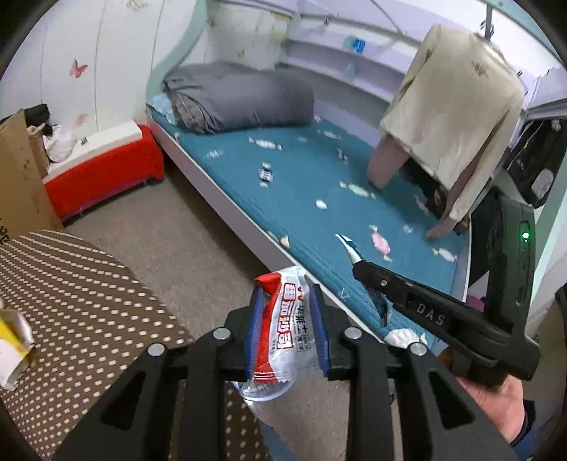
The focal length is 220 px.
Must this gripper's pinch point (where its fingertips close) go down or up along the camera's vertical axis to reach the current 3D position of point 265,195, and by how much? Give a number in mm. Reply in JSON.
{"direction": "up", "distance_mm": 179}

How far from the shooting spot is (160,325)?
15.4cm

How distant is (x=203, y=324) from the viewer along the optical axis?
2.623 feet

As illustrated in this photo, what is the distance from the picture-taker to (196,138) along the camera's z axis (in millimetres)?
920

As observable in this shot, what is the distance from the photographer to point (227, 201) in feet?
2.456

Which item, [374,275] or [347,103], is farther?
[347,103]

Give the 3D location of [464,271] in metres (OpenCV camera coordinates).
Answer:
(0.714, 0.138, 0.639)

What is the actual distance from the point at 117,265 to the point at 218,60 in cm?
169.5

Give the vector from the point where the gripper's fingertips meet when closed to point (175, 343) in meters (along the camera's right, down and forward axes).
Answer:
(-0.090, 0.053, 0.017)

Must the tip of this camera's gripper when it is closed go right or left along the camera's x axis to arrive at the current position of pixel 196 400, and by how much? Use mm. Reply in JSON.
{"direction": "left", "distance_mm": 24}

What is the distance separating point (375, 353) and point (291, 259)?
55.6cm

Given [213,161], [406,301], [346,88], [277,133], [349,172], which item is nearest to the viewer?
[406,301]

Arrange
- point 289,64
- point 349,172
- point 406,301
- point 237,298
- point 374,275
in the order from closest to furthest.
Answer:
point 406,301
point 374,275
point 237,298
point 349,172
point 289,64

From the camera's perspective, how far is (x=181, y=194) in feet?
4.067

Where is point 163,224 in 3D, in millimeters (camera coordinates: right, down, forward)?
(-667, -67, 1063)

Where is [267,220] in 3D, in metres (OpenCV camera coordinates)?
(-0.054, -0.049, 0.666)

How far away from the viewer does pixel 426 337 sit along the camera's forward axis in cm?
47.3

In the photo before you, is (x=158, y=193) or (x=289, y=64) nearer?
(x=158, y=193)

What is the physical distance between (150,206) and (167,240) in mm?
308

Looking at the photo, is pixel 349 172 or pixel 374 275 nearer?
pixel 374 275

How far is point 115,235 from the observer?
926 millimetres

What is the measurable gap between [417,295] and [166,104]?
1.474 meters

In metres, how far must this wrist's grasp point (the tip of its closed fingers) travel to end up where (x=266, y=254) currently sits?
0.573

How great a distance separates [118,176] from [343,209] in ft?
4.027

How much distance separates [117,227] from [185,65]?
1.129 meters

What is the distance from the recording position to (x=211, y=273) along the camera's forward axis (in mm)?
960

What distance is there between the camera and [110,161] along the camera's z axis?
85.9cm
